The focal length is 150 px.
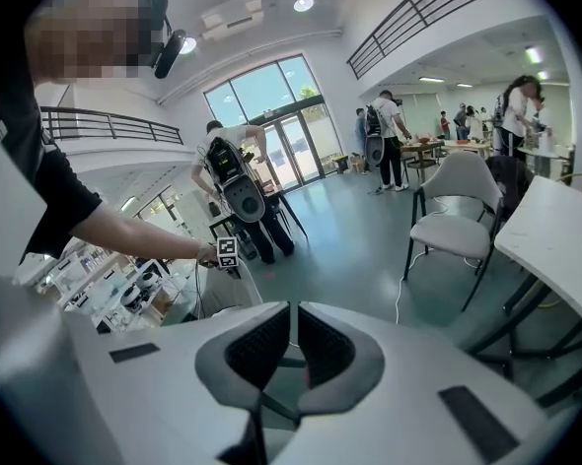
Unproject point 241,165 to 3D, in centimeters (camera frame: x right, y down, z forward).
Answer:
(-46.2, -62.1, 126.1)

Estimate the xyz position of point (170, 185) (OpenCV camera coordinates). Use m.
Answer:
(-4.443, -1.695, 4.450)

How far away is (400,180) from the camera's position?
2.003 metres

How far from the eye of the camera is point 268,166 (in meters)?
4.743

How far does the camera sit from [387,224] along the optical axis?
153.4cm

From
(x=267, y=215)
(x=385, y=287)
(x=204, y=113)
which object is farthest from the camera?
(x=204, y=113)

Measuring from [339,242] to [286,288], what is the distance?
77.9 centimetres

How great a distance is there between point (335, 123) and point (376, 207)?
12.330ft

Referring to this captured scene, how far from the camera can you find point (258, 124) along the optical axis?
411.7 cm

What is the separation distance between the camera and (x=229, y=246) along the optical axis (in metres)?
0.471

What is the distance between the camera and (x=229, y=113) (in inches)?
153.12

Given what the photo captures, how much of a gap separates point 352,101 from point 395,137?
3396 millimetres

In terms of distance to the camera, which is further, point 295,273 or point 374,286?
point 295,273

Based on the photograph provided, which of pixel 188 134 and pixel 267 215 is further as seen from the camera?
pixel 188 134

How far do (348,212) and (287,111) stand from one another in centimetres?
410.2

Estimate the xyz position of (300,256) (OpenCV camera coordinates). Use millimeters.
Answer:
(111, 287, 1739)

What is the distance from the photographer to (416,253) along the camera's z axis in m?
1.017

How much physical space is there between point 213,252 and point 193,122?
5.713 meters

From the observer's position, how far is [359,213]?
202.0cm

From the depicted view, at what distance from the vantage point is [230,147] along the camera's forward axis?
117.8 cm

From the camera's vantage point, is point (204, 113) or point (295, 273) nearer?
point (295, 273)

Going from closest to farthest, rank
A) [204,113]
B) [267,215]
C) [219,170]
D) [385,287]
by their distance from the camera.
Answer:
[385,287] → [219,170] → [267,215] → [204,113]

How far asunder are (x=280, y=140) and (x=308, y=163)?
3.942 feet
